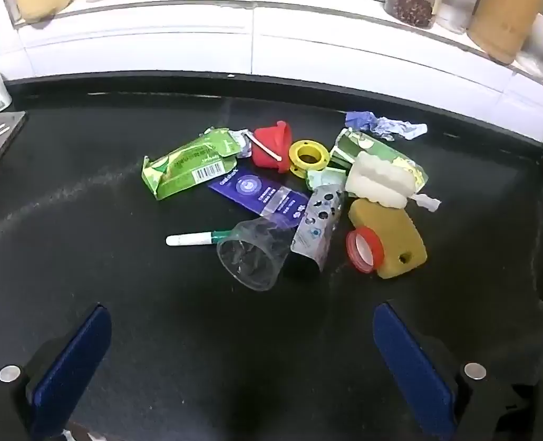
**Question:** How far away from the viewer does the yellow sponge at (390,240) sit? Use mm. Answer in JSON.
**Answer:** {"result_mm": 361}

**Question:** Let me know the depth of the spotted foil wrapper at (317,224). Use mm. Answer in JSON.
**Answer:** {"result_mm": 355}

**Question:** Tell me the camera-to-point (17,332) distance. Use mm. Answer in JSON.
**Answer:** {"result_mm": 280}

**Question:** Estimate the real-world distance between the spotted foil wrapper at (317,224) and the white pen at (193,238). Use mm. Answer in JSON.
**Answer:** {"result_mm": 140}

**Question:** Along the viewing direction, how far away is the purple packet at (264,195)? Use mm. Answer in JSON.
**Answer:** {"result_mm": 393}

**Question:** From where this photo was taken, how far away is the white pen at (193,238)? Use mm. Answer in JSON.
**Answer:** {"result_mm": 361}

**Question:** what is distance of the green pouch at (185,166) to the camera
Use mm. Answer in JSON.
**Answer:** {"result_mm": 387}

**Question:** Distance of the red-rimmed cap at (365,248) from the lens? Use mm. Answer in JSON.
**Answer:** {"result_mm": 352}

